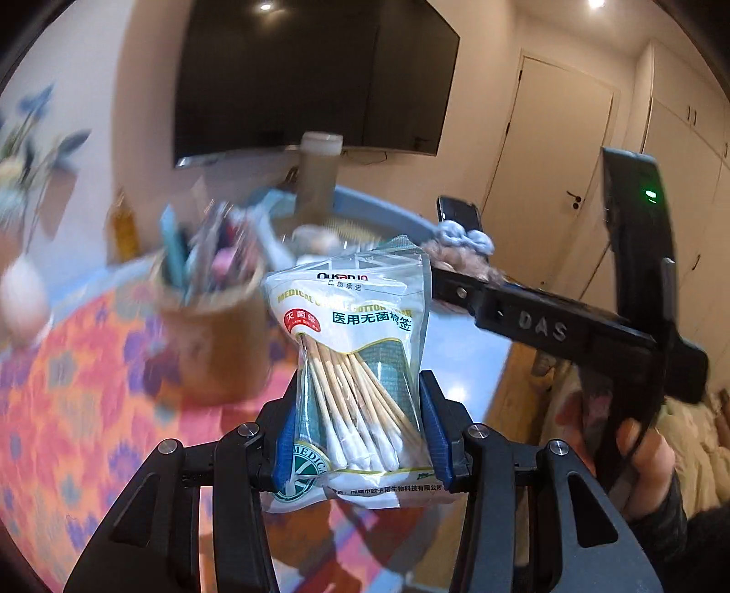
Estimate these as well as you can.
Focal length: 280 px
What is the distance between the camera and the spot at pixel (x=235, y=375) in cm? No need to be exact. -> Around 20 centimeters
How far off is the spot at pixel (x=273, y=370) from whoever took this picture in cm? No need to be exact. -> Around 27 centimeters
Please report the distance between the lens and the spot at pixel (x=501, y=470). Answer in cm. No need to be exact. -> Around 6 centimeters
